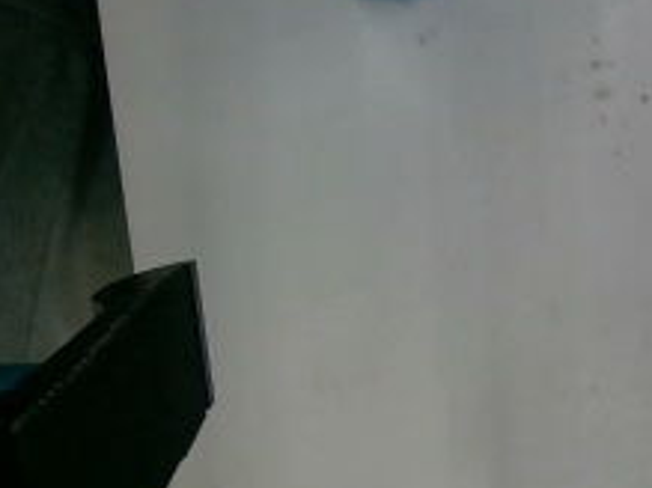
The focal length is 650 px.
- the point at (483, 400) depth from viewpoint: 0.235 m
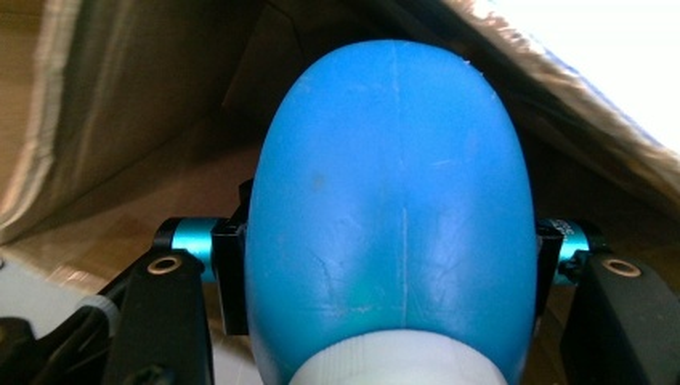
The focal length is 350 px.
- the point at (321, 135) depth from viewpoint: 0.071 m
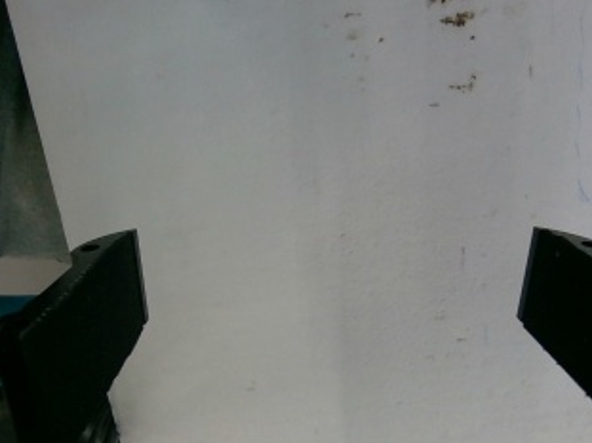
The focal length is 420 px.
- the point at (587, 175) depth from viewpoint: 0.230 m
